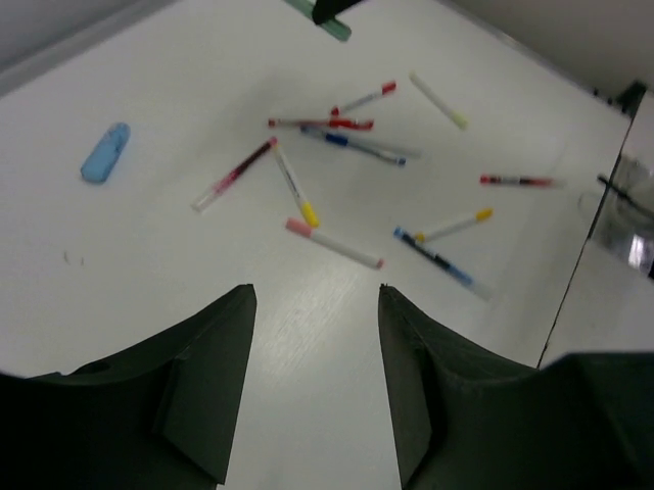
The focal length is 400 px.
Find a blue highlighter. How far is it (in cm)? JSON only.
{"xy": [96, 168], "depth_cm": 44.6}
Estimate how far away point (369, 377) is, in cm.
41.5
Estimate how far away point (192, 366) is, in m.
0.09
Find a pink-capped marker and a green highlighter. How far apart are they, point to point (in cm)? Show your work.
Pink-capped marker: pixel (298, 227), depth ≈ 47.1 cm
Green highlighter: pixel (339, 31), depth ≈ 40.2 cm
Gap across the image ≈ 20.1 cm
Depth gap = 47.1 − 40.2 = 6.9 cm
Total distance = √(gap across the image² + depth gap²) = √(20.1² + 6.9²) = 21.3 cm
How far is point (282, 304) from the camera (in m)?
0.43
